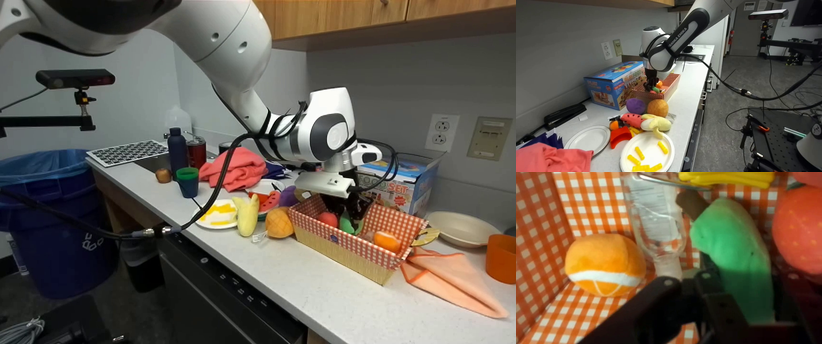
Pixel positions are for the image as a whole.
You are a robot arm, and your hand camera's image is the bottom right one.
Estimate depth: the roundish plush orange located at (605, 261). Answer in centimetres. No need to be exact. 18 cm.
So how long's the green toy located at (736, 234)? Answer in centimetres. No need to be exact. 8 cm.
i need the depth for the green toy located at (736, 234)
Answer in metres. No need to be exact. 0.14 m.
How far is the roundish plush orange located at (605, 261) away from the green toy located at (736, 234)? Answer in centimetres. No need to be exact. 9 cm.
